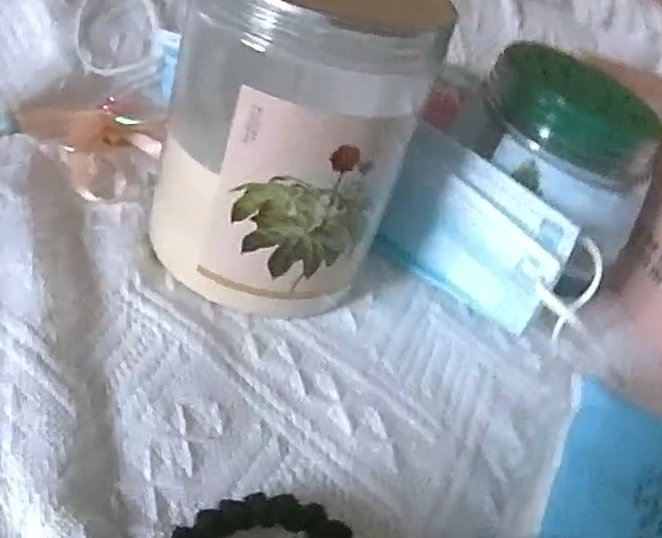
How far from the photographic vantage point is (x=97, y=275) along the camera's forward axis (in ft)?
0.761

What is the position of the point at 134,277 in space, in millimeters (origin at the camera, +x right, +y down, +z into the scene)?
(-62, 2, 236)

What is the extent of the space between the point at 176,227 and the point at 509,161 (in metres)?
0.114

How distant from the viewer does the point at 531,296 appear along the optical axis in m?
0.250

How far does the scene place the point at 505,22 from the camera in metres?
0.409

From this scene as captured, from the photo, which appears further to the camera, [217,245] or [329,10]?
[217,245]

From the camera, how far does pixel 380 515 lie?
19.8 cm

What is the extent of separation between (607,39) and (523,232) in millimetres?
280

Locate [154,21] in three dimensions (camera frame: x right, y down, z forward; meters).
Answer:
(-0.072, -0.109, 0.312)

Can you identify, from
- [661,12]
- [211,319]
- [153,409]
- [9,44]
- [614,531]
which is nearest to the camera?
[614,531]

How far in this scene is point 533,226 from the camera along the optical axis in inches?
9.73

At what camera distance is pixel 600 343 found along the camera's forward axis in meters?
0.293

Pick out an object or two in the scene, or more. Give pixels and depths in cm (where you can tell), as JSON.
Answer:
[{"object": "black braided hair tie", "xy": [261, 510]}, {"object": "flower-label jar", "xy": [294, 128], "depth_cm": 20.3}]

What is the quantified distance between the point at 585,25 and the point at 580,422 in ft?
1.104

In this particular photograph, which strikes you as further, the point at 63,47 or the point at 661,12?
the point at 661,12

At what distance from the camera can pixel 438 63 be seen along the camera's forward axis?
215mm

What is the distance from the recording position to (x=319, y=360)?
0.769 feet

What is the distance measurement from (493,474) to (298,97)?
0.404ft
